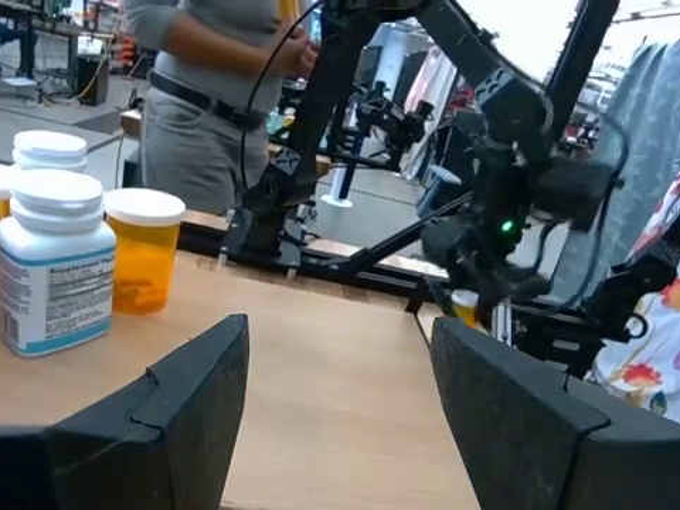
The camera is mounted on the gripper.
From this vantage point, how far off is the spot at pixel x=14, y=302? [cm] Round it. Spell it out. Twenty centimetres
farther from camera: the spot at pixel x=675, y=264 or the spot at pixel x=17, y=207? The spot at pixel x=675, y=264
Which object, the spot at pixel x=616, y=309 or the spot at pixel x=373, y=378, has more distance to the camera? The spot at pixel x=616, y=309
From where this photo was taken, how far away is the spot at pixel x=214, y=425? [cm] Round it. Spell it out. Eight centimetres
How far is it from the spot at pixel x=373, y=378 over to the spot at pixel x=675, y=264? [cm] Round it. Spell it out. Sixty-six centimetres
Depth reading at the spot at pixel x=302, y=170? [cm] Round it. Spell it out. Sixty-four centimetres
